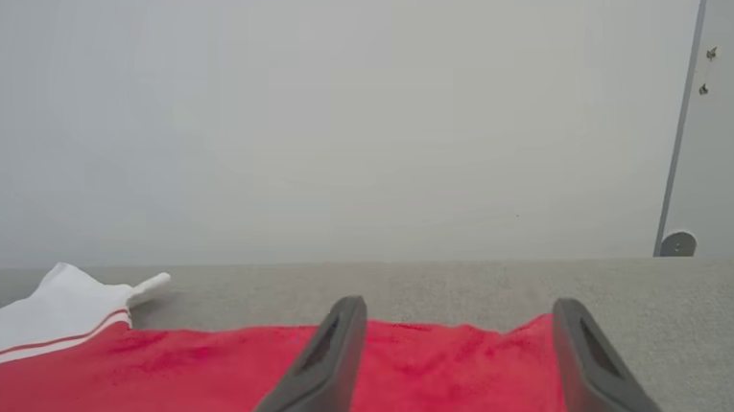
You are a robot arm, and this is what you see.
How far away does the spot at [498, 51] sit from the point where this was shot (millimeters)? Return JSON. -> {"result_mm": 469}
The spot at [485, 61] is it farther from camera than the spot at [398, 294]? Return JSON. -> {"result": true}
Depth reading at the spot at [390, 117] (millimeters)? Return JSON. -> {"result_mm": 518}
